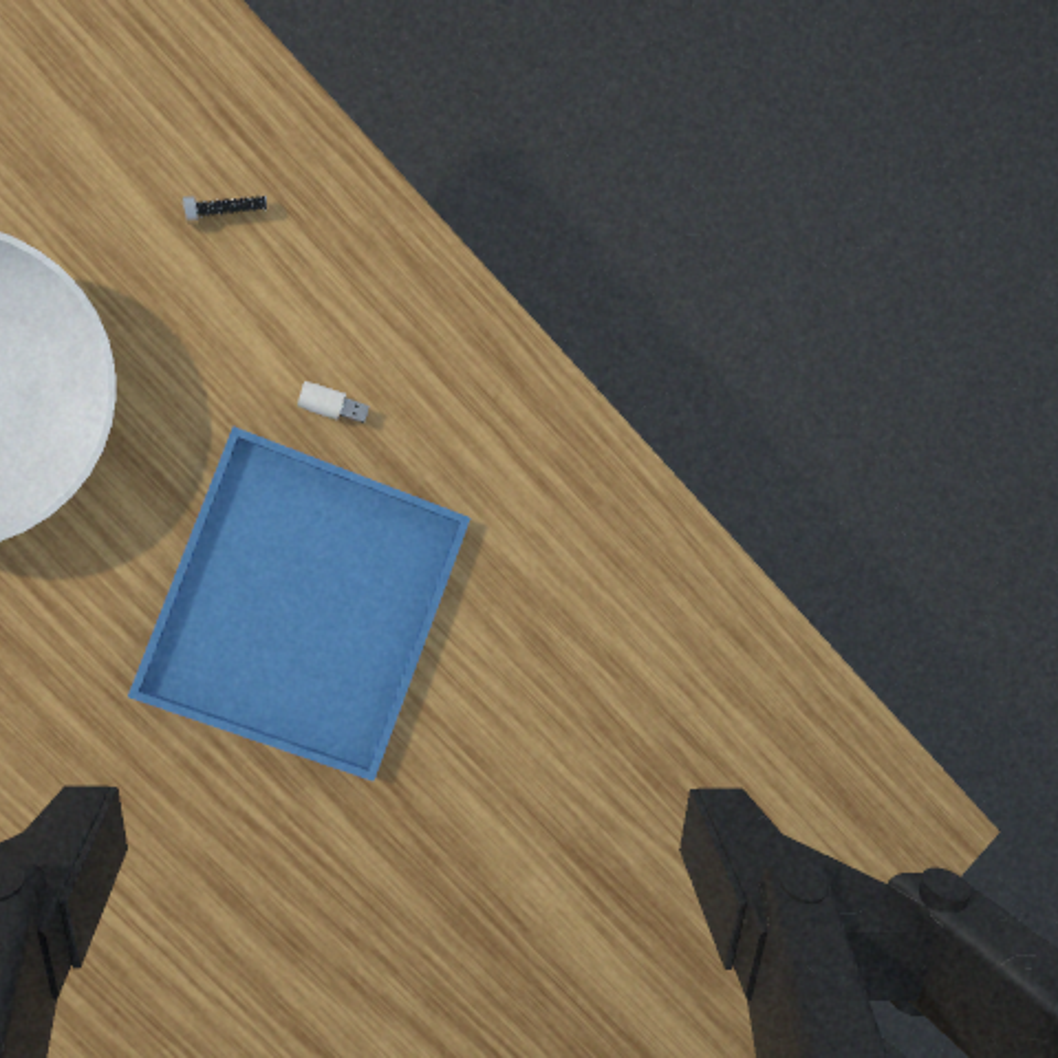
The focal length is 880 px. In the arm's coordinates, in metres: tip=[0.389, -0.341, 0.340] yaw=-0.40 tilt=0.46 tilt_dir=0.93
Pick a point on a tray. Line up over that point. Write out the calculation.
Tray: at (300, 605)
Where the gripper would land: (328, 621)
Gap right in the image ≈ -0.013 m
Gap up in the image ≈ 0.008 m
Image right, in the arm's axes = (cos(yaw), sin(yaw)) = (cos(-0.40), sin(-0.40)) = (0.921, -0.389)
Image up, in the arm's axes = (-sin(yaw), cos(yaw)) = (0.389, 0.921)
Move = gap right × image right + gap up × image up = -0.013 × (0.921, -0.389) + 0.008 × (0.389, 0.921) = (-0.009, 0.012) m
Goal = tip + move = (0.389, -0.341) + (-0.009, 0.012) = (0.380, -0.329) m
Distance to move = √((-0.009)² + 0.012²) = 0.015 m
Already lined up (within 0.02 m)? 0.015 < 0.02, so yes
